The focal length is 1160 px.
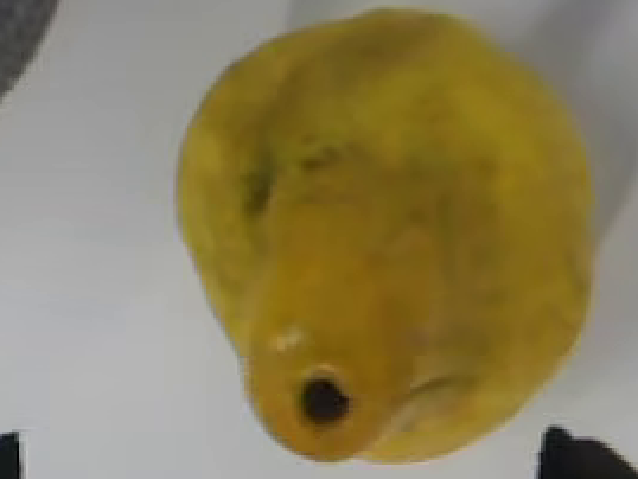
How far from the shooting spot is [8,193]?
250mm

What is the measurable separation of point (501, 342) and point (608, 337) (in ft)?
0.198

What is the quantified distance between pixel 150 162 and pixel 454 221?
9.5cm

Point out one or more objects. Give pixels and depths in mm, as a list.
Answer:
- pear [390,231]: 159 mm

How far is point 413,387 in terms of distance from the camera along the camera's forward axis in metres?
0.155

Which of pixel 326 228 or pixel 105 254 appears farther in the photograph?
pixel 105 254

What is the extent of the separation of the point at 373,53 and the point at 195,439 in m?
0.100

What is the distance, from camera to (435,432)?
0.176 m

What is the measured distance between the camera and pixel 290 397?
14.6 cm

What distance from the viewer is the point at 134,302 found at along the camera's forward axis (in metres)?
0.244

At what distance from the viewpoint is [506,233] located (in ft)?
0.558

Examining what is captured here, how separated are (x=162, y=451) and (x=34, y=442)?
29 millimetres

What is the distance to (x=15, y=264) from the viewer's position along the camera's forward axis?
25.0cm

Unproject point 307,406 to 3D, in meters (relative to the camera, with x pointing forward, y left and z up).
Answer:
(0.147, 0.002, -0.021)

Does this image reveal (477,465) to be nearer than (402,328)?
No

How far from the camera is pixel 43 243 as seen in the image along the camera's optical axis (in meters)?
0.249

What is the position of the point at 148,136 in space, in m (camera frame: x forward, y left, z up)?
(0.242, 0.036, 0.022)
